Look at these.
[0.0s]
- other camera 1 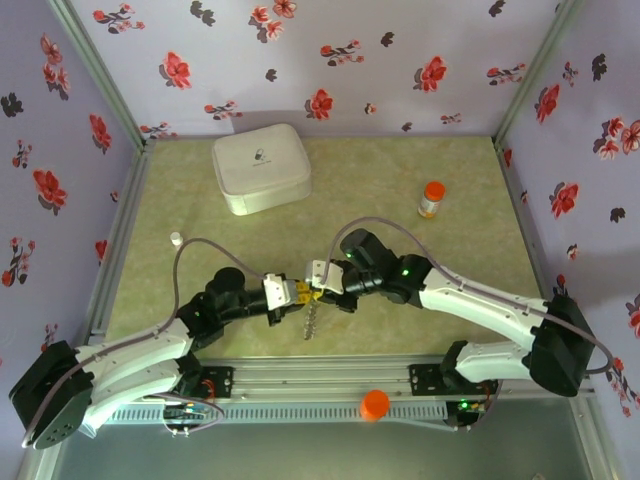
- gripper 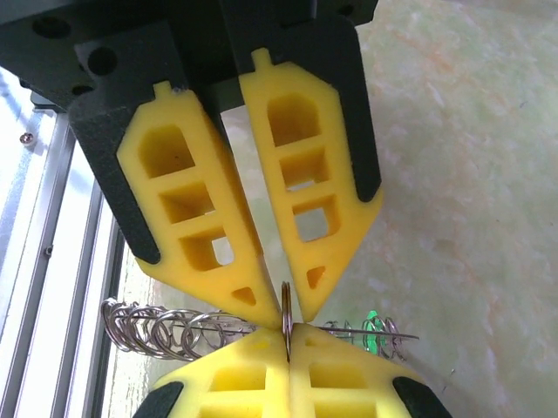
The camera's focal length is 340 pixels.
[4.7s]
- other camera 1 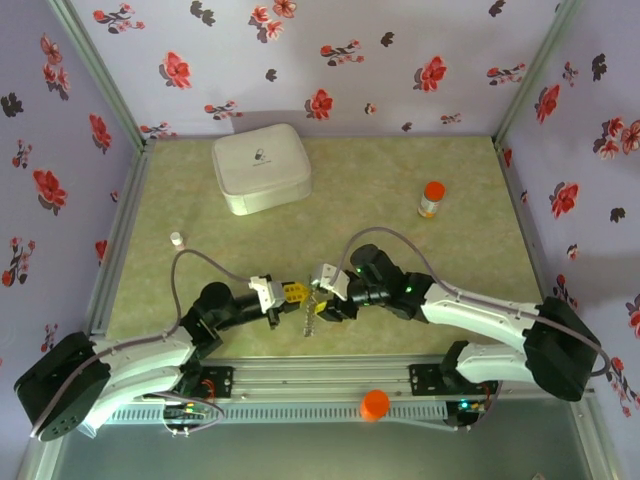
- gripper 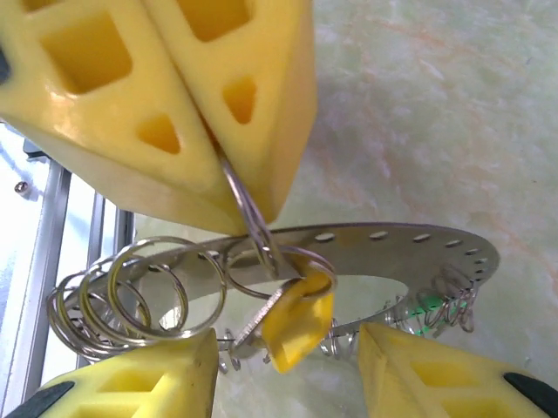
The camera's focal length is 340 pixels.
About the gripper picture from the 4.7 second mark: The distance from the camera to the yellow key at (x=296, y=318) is 85 mm.
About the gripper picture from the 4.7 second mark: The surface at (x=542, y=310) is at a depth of 203 mm.
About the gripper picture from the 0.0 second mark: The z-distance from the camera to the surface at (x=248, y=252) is 79 mm.
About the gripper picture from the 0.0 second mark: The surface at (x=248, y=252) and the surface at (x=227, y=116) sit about 240 mm from each other.
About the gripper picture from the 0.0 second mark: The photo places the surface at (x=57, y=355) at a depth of 219 mm.
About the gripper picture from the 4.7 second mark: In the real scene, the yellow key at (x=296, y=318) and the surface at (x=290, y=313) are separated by 2 mm, point to point.
